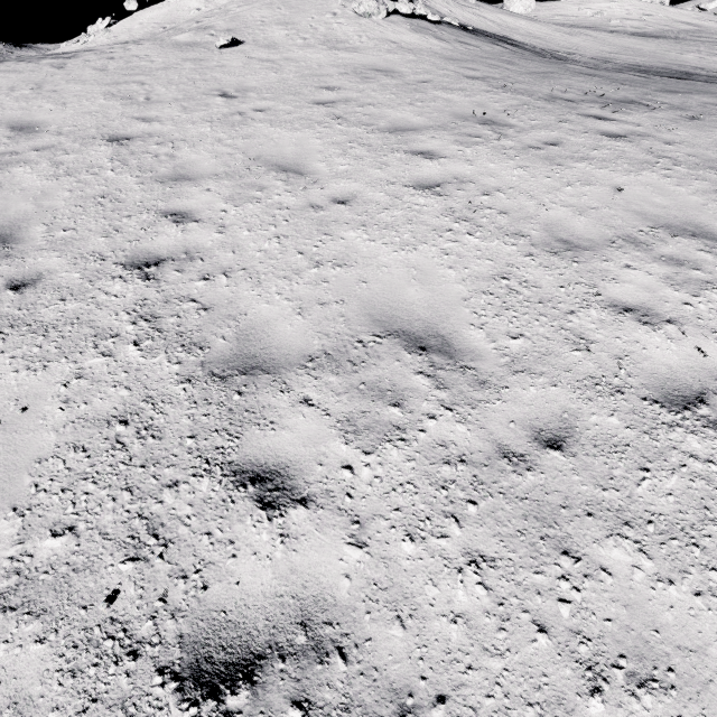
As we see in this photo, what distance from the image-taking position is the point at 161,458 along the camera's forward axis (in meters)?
2.84

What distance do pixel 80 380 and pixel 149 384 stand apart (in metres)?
0.66

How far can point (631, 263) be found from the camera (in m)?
4.32

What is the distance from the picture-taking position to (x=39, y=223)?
4945mm

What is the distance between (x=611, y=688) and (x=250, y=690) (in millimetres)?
2026

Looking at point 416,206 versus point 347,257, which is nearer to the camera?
point 347,257

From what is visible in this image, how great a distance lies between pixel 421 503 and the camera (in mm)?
2633

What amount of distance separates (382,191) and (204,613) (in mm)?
5372

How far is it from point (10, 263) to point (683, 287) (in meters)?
7.98

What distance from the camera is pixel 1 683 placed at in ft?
6.63

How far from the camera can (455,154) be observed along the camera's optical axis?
20.1ft

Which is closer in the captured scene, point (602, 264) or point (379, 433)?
point (379, 433)

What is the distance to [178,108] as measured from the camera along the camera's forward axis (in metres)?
7.80

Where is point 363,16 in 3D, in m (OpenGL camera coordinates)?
(0.17, 11.77, -12.33)

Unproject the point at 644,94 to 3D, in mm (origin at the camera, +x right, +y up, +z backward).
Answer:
(7136, 6577, -8938)

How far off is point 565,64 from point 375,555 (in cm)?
1569

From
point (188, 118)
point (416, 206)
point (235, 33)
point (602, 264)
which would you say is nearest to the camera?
point (602, 264)

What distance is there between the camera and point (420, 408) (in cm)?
313

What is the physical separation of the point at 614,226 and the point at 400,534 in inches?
191

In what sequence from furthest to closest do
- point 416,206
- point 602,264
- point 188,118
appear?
1. point 188,118
2. point 416,206
3. point 602,264

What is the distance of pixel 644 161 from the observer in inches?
231

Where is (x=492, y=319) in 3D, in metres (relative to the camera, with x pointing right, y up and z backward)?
(1.42, 0.41, -3.79)

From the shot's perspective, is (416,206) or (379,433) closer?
(379,433)
